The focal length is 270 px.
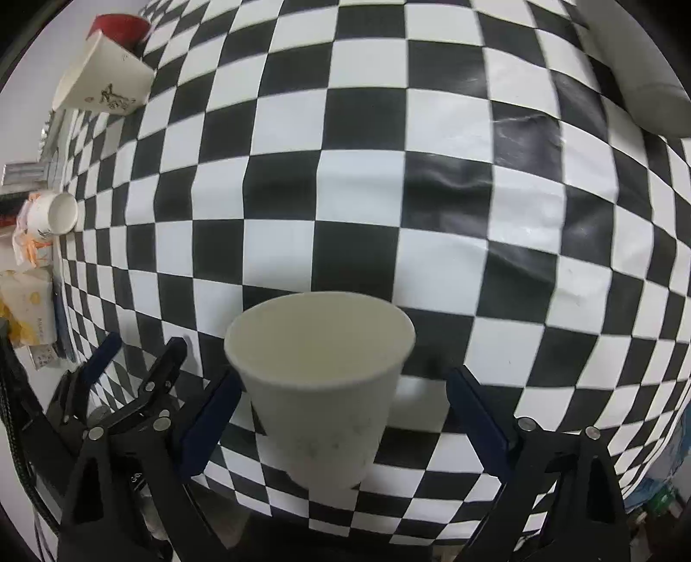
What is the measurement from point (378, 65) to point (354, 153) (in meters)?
0.062

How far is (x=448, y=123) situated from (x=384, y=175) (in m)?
0.048

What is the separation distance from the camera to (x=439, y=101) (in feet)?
0.366

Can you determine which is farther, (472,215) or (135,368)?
(135,368)

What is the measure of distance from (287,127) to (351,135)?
0.129ft

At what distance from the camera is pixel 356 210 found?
0.449ft

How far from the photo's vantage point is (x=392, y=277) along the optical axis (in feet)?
0.461

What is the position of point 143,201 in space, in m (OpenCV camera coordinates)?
(-0.172, -0.078, 0.171)

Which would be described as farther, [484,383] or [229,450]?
[229,450]

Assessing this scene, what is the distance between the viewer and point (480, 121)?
0.357 ft

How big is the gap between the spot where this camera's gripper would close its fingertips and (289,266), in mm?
66

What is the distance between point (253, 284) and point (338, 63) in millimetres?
150

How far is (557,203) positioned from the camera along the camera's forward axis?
10.8 centimetres

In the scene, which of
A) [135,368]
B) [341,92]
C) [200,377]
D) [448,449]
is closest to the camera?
[341,92]

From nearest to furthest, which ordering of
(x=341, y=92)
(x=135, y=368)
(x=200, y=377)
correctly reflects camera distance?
(x=341, y=92), (x=200, y=377), (x=135, y=368)

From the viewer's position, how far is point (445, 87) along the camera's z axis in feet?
0.354

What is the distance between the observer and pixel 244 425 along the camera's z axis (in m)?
0.195

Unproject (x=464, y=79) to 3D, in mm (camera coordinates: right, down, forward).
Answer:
(68, -121, 104)

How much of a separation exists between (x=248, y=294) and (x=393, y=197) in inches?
4.13

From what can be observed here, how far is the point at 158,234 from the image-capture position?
0.569 feet

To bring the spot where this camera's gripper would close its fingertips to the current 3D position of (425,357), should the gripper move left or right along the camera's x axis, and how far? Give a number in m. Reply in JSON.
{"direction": "right", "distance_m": 0.046}

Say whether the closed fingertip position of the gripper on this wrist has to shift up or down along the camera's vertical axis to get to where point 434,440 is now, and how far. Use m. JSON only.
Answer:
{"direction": "down", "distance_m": 0.066}

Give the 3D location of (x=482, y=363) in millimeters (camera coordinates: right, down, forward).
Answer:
(82, 42, 139)

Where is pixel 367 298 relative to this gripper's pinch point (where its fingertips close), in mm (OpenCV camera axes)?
(11, -34, 11)

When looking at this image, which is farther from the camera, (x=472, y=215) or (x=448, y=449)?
(x=448, y=449)

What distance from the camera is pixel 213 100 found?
0.139 metres

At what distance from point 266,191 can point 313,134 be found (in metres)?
0.044
